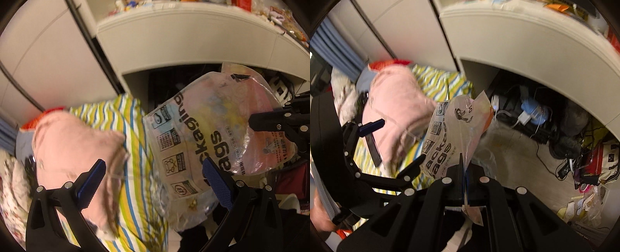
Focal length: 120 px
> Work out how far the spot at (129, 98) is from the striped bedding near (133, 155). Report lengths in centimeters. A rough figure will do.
25 centimeters
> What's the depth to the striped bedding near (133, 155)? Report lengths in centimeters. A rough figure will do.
39 centimeters
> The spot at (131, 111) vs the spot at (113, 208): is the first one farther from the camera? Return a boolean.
True
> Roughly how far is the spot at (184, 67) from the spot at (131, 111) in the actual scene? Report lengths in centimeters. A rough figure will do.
73 centimeters
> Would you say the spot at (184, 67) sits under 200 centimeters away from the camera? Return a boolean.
True
